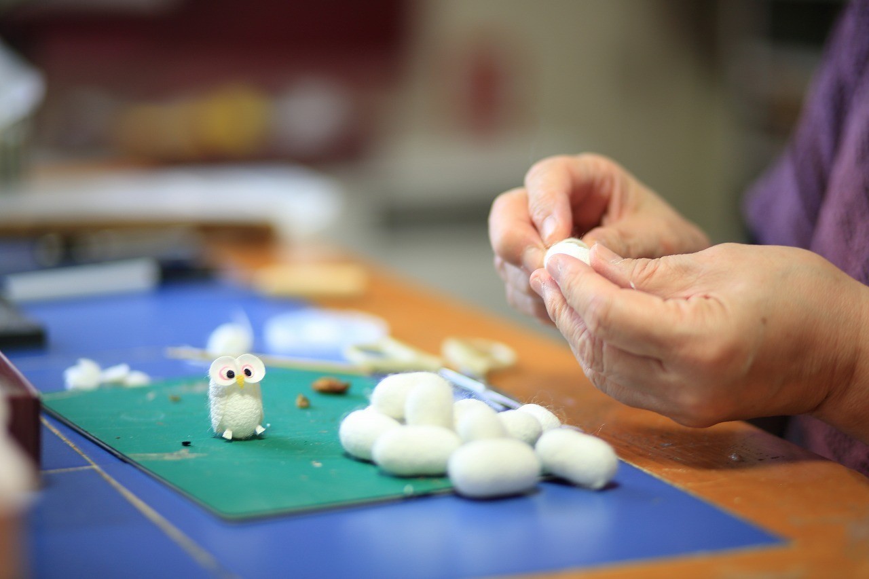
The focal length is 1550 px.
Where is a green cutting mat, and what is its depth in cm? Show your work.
Pixel: (241, 465)
Edge pixels: (43, 402), (449, 486)
Span in the image = √((449 - 43)² + (486 - 402)²) = 415 px
Actual span ≈ 15.9 cm
Depth = focal length · actual span / span in the image = 1550 · 15.9 / 415 = 59.4 cm
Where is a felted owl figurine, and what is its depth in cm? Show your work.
Pixel: (236, 396)
Edge pixels: (236, 358), (236, 438)
Span in the image = 438 - 358 = 80 px
Actual span ≈ 3.1 cm
Depth = focal length · actual span / span in the image = 1550 · 3.1 / 80 = 60.1 cm
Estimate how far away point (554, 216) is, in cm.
69.1
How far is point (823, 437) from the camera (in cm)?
66.1
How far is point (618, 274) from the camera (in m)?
0.596
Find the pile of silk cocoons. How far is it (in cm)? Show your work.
Pixel: (471, 440)
Edge pixels: (343, 419), (617, 466)
Span in the image = √((617 - 343)² + (466 - 419)²) = 278 px
Actual span ≈ 10.1 cm
Depth = focal length · actual span / span in the image = 1550 · 10.1 / 278 = 56.3 cm
